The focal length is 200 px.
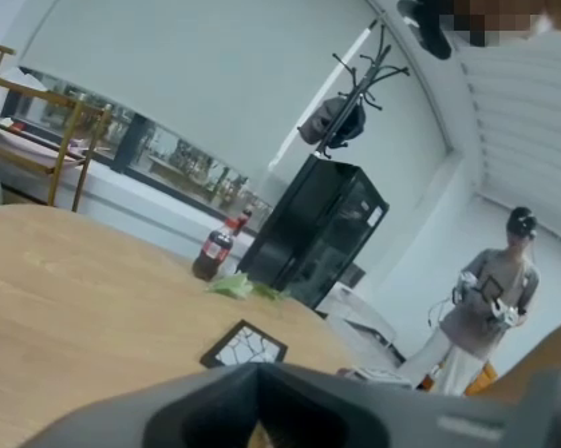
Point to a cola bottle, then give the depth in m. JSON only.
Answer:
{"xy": [213, 250], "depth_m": 0.432}

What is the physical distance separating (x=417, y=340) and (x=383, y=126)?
8.356 feet

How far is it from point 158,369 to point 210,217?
4.037ft

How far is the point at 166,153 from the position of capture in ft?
3.603

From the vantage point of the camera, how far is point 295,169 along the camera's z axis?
1.425 meters

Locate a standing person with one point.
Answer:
(489, 298)

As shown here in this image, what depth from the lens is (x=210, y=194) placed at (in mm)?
1314

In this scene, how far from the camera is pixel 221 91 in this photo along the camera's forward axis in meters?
1.048

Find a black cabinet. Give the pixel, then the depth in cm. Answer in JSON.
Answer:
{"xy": [313, 230], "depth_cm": 94.8}

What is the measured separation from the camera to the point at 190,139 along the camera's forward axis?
41.86 inches

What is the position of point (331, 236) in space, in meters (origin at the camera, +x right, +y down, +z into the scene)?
(0.243, 0.054, 0.972)

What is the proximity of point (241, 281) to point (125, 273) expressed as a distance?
0.873 feet

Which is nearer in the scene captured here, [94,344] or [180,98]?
[94,344]

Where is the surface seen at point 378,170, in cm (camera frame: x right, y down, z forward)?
(86.0, -48.6, 176.0)

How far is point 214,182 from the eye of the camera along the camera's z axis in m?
1.297

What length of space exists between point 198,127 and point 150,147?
0.314 meters

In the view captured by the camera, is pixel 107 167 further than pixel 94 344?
Yes

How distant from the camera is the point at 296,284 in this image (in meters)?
0.983

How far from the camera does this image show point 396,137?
173.1 centimetres

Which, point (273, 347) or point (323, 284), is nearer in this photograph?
point (273, 347)
